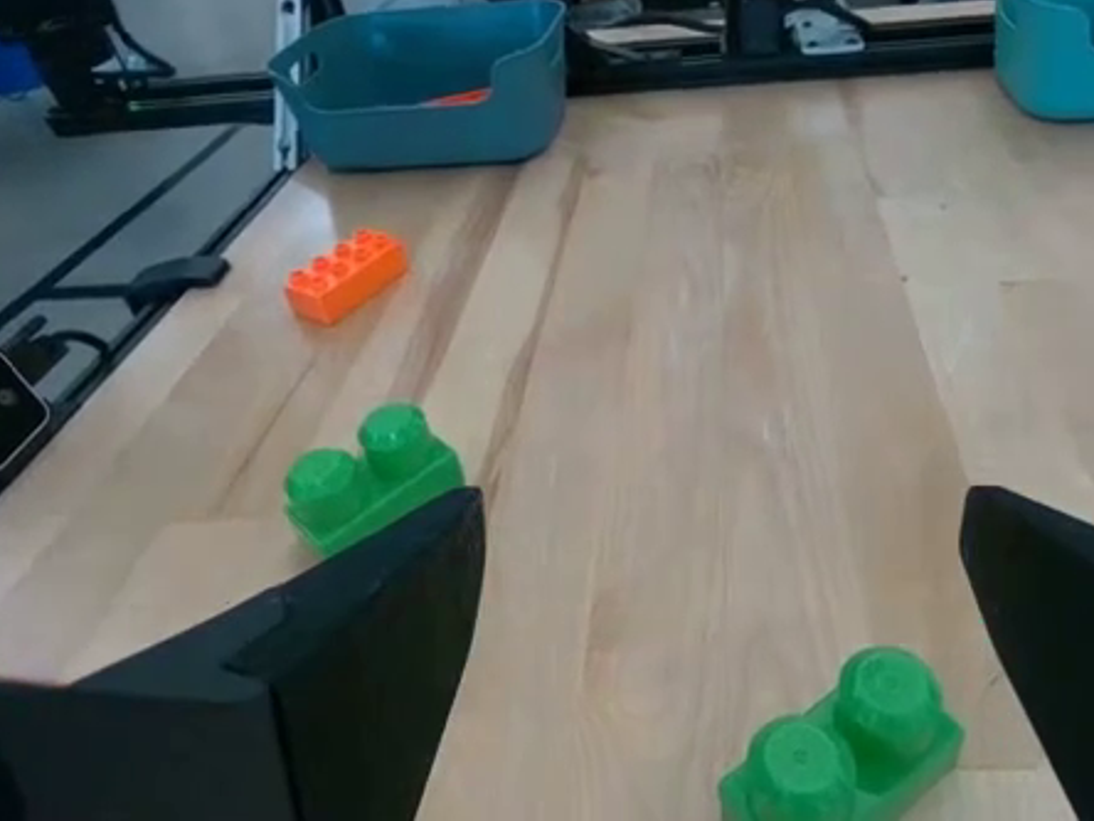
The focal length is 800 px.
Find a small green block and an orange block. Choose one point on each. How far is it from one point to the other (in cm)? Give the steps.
Small green block: at (351, 491), depth ~ 28.7 cm
Orange block: at (351, 274), depth ~ 42.5 cm
Offset in the image plane ~ 11.0 cm
Depth offset = 42.5 - 28.7 = 13.8 cm
Total distance = sqrt(offset in the image plane**2 + depth offset**2) = sqrt(11.0**2 + 13.8**2) = 17.6 cm
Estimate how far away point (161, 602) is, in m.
0.288
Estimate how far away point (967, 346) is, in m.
0.359
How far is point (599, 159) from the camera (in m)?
0.554
